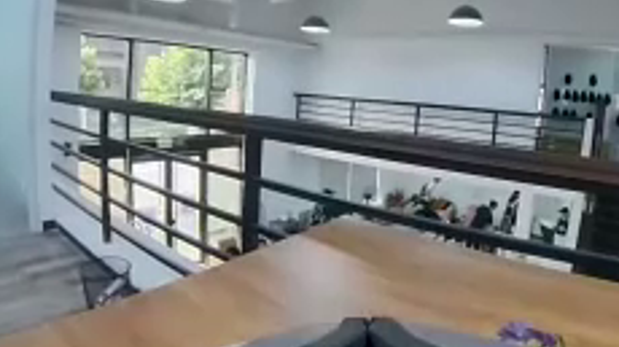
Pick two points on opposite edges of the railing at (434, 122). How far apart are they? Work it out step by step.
Physical size ≈ 457.1 cm
Edges: (296, 111), (583, 134)
Size in pixels = sqrt((583 - 296)^2 + (134 - 111)^2) = 288 px
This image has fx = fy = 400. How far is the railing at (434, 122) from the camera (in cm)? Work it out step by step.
Distance = focal length * physical size / size in pixels = 400 * 457.1 / 288 = 634.9 cm
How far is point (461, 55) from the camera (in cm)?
604.8
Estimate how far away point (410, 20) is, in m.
6.16
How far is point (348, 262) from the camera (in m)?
0.82
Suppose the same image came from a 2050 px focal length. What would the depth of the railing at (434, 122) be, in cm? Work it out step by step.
Distance = focal length * physical size / size in pixels = 2050 * 457.1 / 288 = 3253.7 cm
